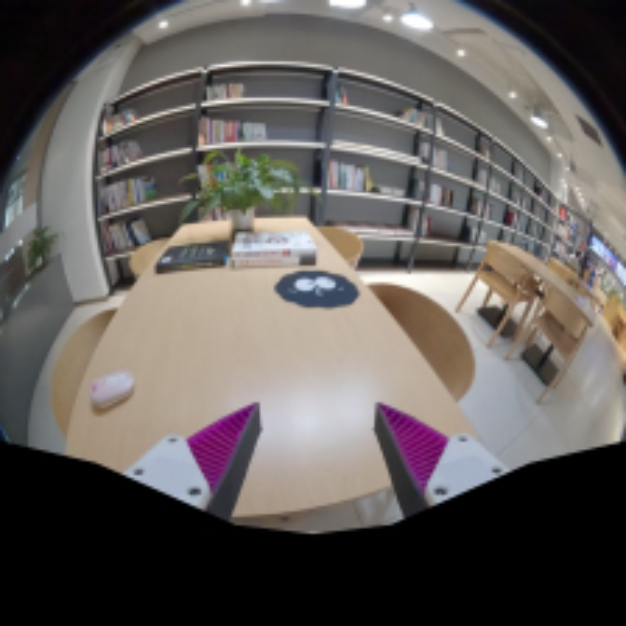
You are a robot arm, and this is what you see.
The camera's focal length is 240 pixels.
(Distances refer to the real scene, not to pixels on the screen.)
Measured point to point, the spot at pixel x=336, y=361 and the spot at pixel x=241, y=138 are 211.2 cm apart.
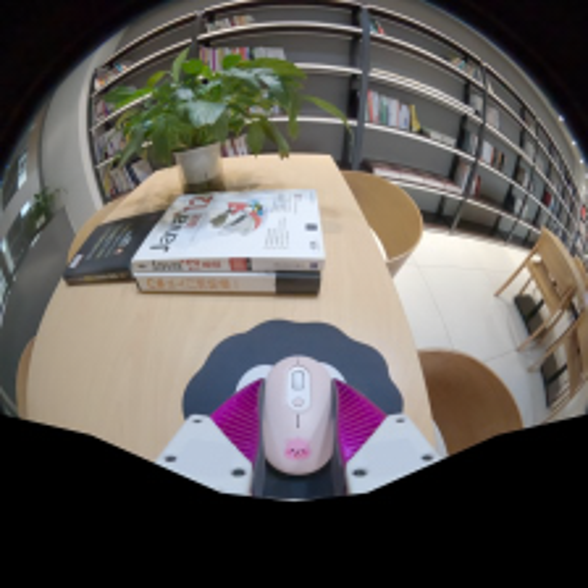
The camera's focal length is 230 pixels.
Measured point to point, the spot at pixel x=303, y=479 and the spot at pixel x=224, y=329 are 19.0 cm apart.
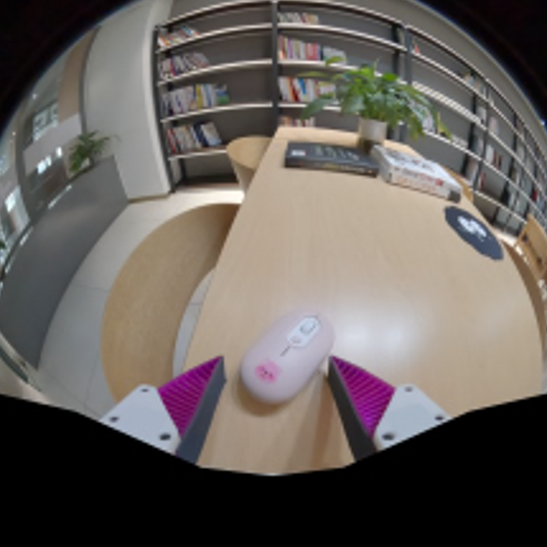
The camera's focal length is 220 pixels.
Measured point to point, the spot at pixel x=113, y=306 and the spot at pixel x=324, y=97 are 77.1 cm apart.
